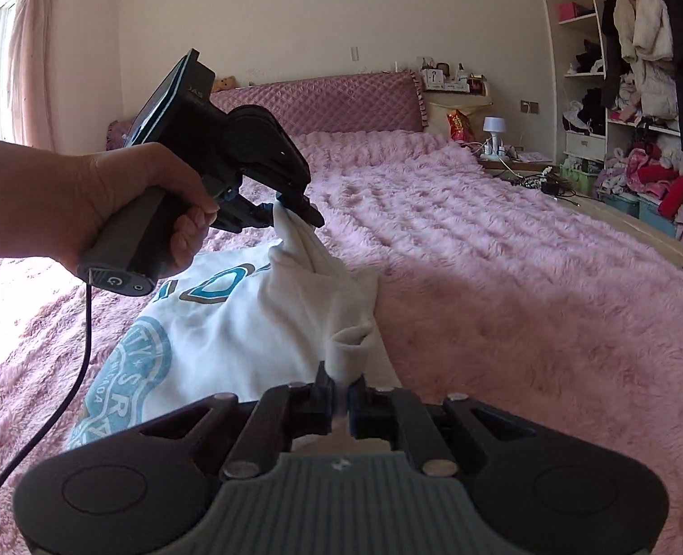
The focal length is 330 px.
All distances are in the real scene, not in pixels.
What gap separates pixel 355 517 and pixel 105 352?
35.3cm

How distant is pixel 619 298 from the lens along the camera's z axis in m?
0.281

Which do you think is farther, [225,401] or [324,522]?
[225,401]

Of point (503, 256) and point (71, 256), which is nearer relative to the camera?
point (71, 256)

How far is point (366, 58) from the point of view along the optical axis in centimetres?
191.0

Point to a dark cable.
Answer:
(88, 327)

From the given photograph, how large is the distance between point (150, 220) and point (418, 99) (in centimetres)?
200.8

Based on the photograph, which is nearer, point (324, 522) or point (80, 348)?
point (324, 522)

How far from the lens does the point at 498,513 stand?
0.041 m

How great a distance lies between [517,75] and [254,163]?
2.574 m

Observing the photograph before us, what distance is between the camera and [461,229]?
52.4 centimetres

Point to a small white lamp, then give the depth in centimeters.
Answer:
(495, 127), 129.4 centimeters

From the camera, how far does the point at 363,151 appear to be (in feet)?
4.912

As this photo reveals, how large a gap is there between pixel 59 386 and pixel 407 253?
1.487 ft

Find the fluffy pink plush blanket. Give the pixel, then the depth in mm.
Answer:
(504, 277), 356 mm

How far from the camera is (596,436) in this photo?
154 mm

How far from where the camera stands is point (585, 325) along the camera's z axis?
258 mm

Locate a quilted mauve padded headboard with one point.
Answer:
[320,106]

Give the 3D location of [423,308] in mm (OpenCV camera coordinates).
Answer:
(80, 30, 325)

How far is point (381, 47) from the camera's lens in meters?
1.871

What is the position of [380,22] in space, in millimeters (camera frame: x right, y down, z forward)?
(260, -1723, 1789)

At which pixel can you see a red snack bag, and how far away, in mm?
(459,127), 1678 mm
